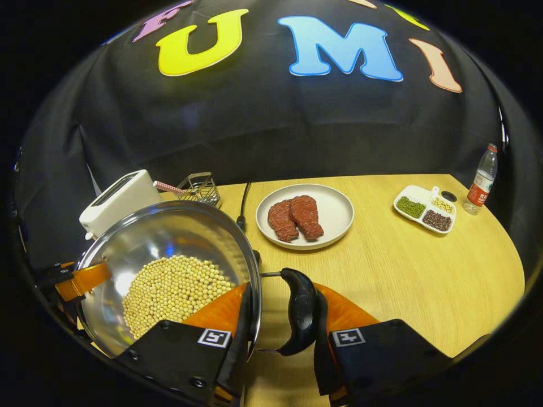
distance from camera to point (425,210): 313 millimetres
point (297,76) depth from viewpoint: 383 millimetres
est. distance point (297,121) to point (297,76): 163 millimetres
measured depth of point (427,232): 275 millimetres
